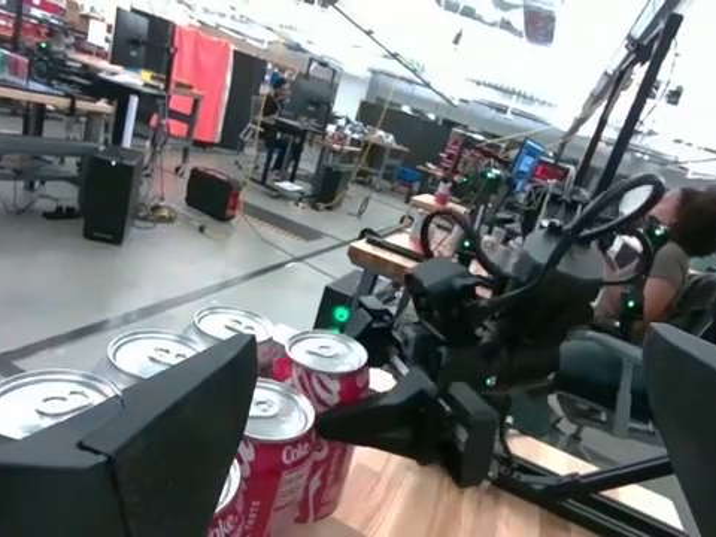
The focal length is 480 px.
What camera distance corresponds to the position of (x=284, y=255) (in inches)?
159.50

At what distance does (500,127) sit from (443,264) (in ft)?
16.935

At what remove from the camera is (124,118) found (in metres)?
3.802

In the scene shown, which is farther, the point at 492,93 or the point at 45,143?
the point at 492,93

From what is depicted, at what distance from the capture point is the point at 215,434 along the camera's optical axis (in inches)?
3.37

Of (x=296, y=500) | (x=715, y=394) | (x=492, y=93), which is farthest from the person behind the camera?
(x=492, y=93)

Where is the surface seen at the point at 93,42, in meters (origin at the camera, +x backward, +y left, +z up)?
(-4.075, 2.174, 1.860)

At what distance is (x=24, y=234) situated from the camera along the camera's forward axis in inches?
118.73

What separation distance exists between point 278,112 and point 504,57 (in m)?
2.496

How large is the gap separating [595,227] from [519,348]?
0.356ft

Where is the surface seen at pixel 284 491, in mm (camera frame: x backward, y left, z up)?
(-248, 38, -114)

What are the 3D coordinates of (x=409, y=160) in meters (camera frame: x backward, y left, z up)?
(-5.446, -0.586, 1.219)

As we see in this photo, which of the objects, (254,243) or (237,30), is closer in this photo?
(254,243)

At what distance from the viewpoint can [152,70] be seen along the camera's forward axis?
384.9 cm

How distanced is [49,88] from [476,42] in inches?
151.65

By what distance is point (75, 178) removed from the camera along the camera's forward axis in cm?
361.4

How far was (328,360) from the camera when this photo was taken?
30.9 centimetres

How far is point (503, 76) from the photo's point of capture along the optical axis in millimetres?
4930

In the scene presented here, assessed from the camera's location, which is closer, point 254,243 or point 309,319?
point 309,319

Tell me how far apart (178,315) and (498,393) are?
2.536m

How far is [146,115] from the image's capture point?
4.120m

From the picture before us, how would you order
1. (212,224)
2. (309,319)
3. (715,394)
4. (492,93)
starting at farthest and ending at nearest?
(492,93) → (212,224) → (309,319) → (715,394)

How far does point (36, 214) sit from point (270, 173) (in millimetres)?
2623
